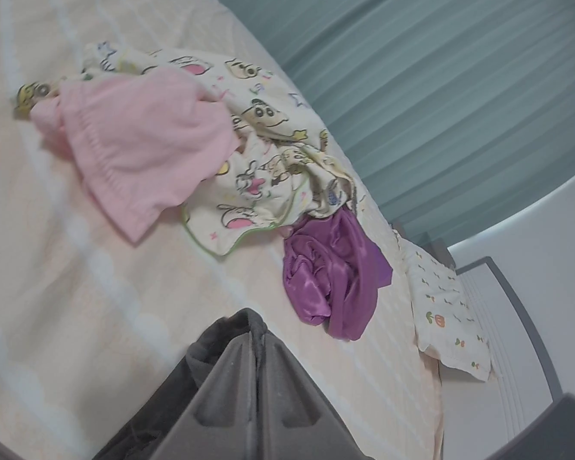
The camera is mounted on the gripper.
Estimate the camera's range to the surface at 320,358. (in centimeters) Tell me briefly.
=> Estimated at 24.2 cm.
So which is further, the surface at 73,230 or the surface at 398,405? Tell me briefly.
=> Probably the surface at 398,405.
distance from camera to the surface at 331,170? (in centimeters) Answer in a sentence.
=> I'd estimate 24.8 cm.
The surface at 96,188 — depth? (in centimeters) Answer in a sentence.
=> It's 10.9 cm away.
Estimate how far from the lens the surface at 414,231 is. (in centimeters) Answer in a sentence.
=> I'd say 151.2 cm.
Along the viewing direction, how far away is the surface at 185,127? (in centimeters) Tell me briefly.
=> Approximately 14.2 cm.
